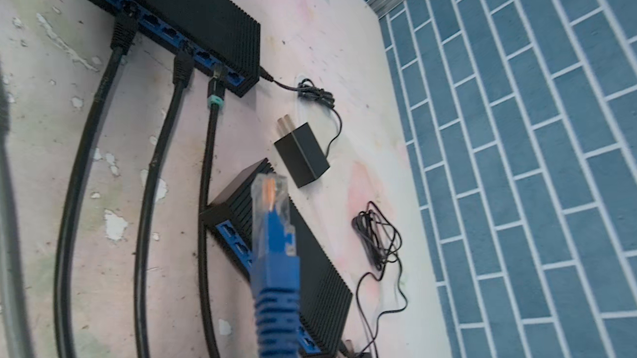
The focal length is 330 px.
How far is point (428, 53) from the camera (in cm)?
64.3
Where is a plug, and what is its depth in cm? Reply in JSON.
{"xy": [299, 150], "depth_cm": 31.1}
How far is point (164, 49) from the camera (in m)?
0.257
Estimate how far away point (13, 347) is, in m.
0.144
